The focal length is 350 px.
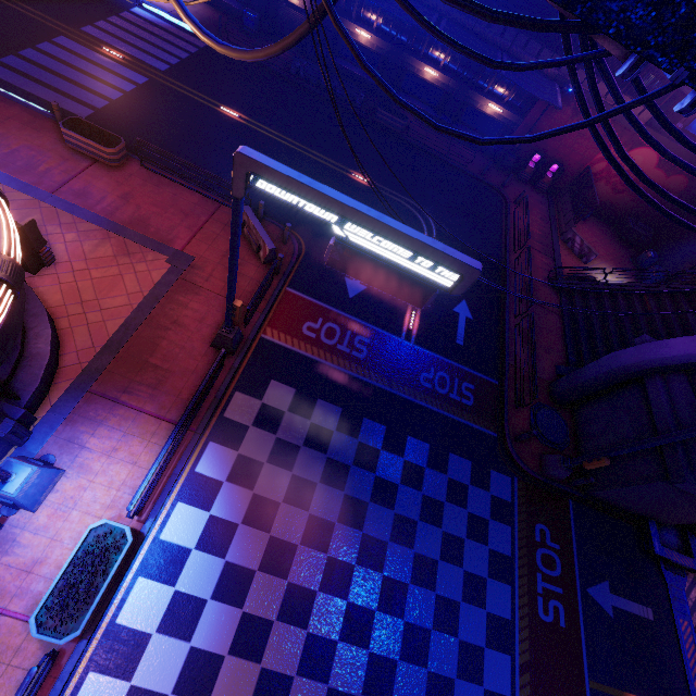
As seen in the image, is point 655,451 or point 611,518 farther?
point 611,518

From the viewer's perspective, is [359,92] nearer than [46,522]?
No

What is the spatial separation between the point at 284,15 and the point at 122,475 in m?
30.1

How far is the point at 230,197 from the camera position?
49.6ft

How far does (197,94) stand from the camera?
19125 millimetres

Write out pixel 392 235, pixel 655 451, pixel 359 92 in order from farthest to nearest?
pixel 359 92 → pixel 655 451 → pixel 392 235

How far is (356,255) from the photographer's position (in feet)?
24.8

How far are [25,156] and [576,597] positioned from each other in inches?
1028

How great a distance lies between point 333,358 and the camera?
540 inches

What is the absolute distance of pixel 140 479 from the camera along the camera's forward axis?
31.5 feet

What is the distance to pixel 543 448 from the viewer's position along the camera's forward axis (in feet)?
48.2

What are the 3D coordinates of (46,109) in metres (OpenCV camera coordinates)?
(-13.14, -10.39, 15.15)

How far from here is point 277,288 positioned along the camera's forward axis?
14.2 metres

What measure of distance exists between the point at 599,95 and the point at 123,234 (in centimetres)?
1470

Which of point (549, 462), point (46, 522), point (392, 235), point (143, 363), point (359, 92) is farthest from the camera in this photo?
point (359, 92)

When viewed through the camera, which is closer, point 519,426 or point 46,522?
point 46,522

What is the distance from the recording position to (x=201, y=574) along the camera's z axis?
361 inches

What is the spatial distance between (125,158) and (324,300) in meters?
10.3

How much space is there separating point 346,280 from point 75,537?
1264 centimetres

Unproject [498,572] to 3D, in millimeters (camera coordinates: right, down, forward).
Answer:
(5079, 7572, 11734)

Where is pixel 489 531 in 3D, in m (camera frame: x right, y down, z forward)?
(5.03, 6.50, 12.34)

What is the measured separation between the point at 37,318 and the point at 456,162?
25278 mm

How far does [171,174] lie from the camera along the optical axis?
1540 cm
